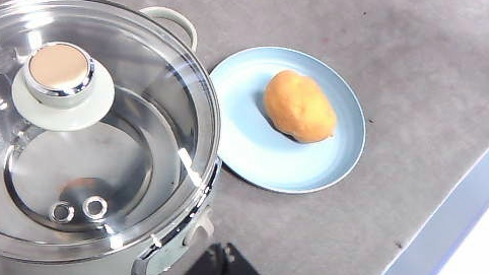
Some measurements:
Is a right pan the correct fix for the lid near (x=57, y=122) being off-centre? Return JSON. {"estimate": "no"}
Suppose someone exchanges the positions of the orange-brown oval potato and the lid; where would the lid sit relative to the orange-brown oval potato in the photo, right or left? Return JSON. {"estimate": "right"}
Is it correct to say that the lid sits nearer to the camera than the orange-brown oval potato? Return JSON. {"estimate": "yes"}
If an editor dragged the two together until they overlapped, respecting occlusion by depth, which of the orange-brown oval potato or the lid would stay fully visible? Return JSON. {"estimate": "the lid"}
